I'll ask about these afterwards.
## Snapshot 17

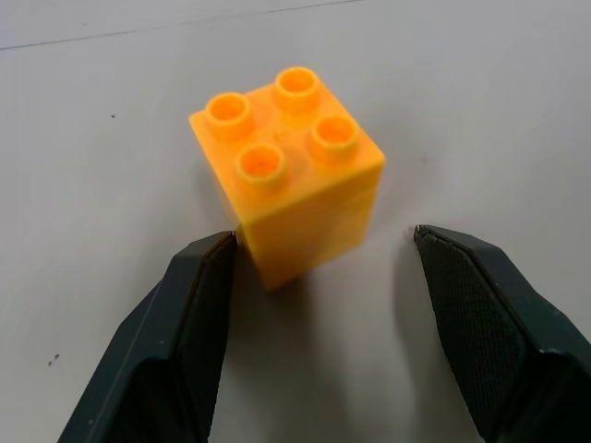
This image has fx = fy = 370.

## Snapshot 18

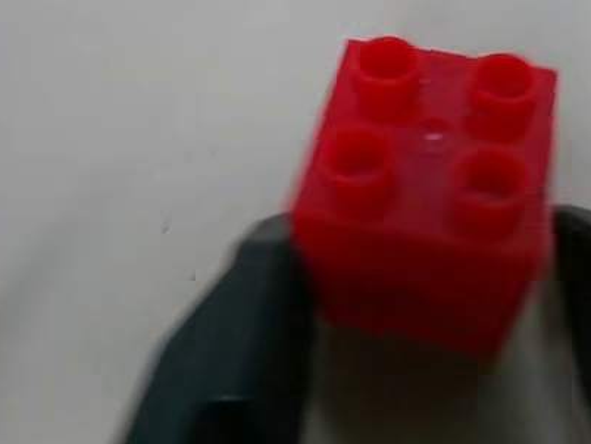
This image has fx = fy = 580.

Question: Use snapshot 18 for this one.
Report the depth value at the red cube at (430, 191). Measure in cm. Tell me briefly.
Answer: Looking through the camera, the red cube at (430, 191) is about 7.5 centimetres away.

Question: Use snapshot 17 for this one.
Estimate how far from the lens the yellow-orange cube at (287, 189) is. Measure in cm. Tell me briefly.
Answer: The yellow-orange cube at (287, 189) lies at roughly 7.4 centimetres from the camera.

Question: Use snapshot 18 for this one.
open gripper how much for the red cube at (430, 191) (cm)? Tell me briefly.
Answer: For the red cube at (430, 191), the width is 3.2 centimetres.

